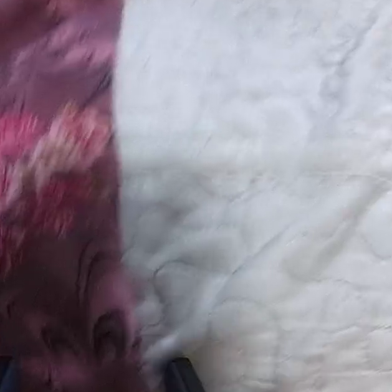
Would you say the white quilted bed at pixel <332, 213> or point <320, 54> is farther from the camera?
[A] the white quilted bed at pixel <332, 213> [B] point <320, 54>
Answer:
[B] point <320, 54>
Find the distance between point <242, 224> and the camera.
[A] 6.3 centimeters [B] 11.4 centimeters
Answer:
[B] 11.4 centimeters
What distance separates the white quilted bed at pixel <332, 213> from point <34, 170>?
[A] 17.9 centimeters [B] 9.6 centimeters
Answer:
[B] 9.6 centimeters
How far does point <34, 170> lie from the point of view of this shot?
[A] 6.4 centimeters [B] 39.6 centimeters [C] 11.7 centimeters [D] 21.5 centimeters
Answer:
[C] 11.7 centimeters
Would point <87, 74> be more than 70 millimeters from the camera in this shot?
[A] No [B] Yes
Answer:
[B] Yes
